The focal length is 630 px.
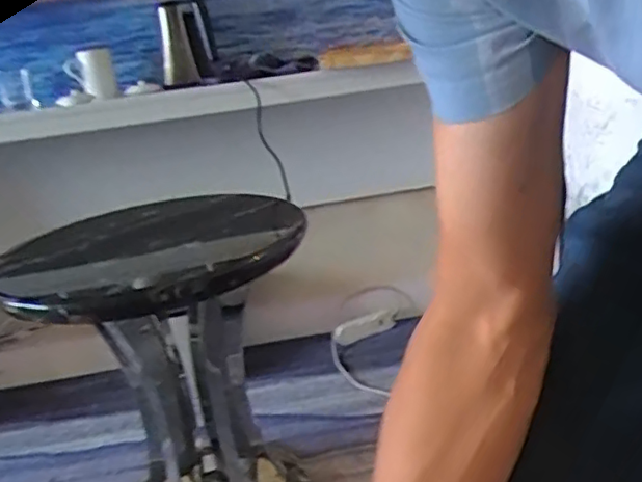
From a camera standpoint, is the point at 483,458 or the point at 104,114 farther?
the point at 104,114

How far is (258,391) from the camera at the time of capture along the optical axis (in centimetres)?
156.7

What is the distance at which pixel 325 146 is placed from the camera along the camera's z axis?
127.7cm

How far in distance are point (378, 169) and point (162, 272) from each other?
519 millimetres

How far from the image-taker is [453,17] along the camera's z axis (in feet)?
0.975

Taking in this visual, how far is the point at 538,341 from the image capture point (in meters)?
0.403

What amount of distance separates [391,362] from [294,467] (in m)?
0.455

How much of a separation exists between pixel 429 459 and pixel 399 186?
111.0 cm

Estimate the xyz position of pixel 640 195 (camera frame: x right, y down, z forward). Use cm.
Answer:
(23.7, -3.3, 46.4)

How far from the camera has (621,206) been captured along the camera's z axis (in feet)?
1.549

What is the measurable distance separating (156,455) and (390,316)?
2.631 feet

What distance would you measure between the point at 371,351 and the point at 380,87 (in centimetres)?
74.7

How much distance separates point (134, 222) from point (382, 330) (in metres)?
0.938

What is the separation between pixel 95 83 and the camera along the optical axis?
49.88 inches

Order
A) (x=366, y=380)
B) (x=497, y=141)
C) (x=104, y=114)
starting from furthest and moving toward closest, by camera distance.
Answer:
1. (x=366, y=380)
2. (x=104, y=114)
3. (x=497, y=141)

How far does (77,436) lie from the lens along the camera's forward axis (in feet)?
4.933

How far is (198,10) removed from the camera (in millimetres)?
1314

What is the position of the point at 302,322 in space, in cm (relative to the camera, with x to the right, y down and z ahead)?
(-5.1, 22.9, 176.4)

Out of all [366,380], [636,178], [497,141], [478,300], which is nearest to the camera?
[497,141]

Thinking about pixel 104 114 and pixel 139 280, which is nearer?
pixel 104 114

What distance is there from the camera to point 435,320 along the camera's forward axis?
1.359 feet

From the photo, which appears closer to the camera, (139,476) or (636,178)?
(636,178)

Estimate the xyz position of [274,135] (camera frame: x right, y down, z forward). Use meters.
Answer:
(-0.090, -0.205, 1.220)
